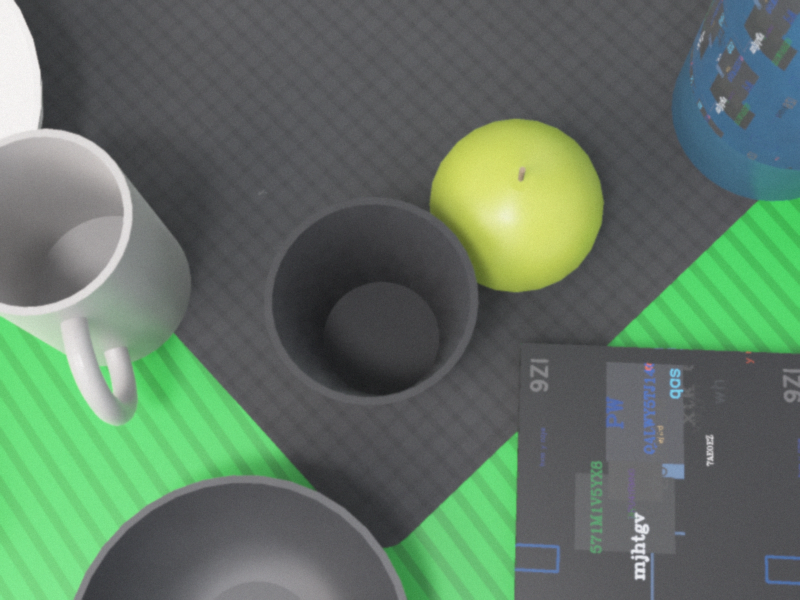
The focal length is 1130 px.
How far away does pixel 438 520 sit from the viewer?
19.00 inches

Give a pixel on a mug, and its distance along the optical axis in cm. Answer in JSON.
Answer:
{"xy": [72, 248], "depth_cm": 51.2}

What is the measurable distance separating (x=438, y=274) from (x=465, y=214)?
29mm

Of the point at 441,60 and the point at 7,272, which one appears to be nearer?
the point at 7,272

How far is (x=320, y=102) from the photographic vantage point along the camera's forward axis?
52.9 cm

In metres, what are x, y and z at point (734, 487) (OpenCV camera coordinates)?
(0.139, 0.078, 0.467)

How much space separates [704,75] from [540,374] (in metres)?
0.141

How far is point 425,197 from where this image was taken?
51.6 centimetres

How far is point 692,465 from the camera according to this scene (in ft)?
1.543

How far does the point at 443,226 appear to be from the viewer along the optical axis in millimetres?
434

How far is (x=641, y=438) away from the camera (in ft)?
1.554

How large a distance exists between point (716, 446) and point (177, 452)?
0.231 meters

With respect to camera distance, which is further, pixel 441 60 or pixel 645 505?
pixel 441 60

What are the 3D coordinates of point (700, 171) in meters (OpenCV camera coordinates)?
(0.137, -0.059, 0.514)

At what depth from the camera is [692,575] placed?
0.460 m

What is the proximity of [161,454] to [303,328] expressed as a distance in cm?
8.9

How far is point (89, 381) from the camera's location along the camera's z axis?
0.417 meters

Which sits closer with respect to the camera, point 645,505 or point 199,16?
point 645,505
